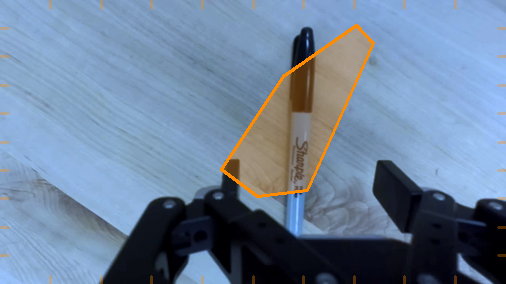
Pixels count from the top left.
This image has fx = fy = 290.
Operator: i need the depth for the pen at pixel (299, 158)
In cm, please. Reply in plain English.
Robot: About 18.0 cm.
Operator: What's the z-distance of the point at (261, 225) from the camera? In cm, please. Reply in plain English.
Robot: I'd say 9.3 cm.
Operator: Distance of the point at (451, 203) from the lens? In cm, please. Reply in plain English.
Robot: It's about 11.5 cm away.
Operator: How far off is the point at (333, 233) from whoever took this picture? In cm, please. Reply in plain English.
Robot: About 19.4 cm from the camera.
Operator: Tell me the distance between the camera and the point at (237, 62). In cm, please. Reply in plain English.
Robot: I'd estimate 18.9 cm.
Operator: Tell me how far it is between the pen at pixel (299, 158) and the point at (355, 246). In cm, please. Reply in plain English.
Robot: It's about 9.0 cm.
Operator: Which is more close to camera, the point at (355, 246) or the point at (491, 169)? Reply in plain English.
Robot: The point at (355, 246) is nearer the lens.
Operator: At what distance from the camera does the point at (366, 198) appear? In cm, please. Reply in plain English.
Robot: Around 18.9 cm.
